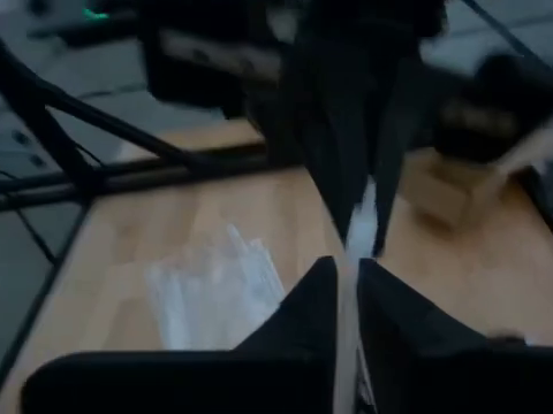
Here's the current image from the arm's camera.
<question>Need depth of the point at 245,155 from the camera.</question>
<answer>About 27.0 in.</answer>
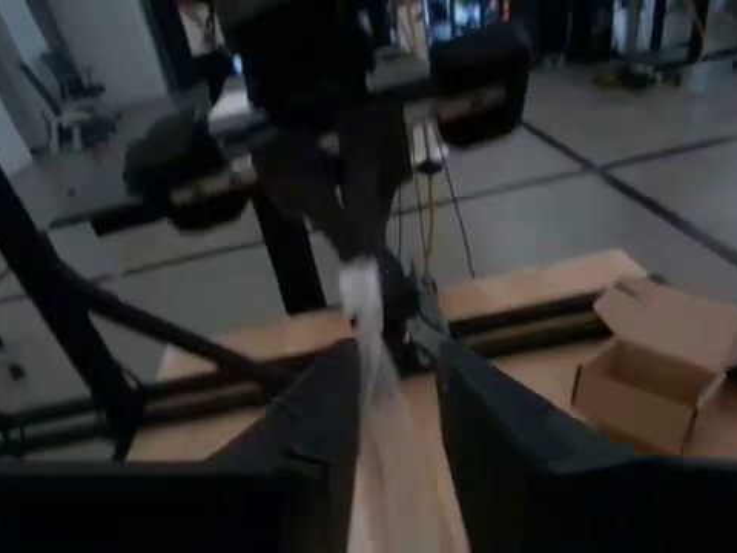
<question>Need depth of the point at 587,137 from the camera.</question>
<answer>About 123.7 in.</answer>
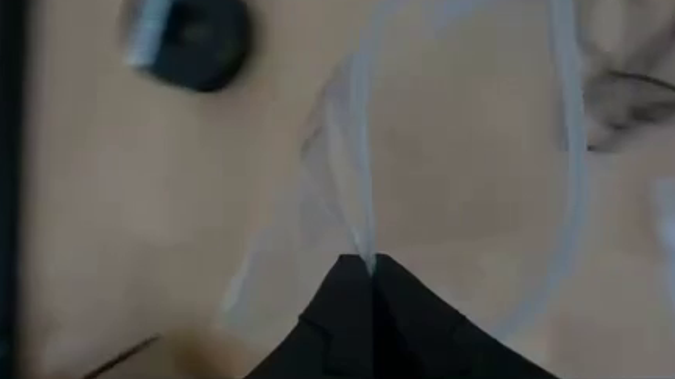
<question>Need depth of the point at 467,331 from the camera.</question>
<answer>About 2.8 in.</answer>
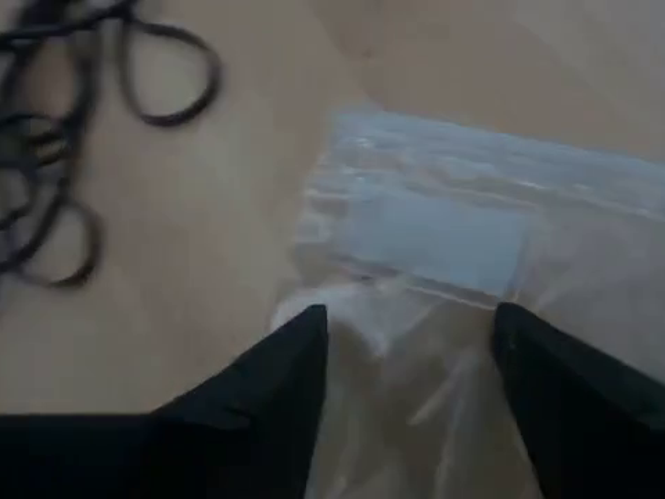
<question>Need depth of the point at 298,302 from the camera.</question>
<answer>About 4.4 in.</answer>
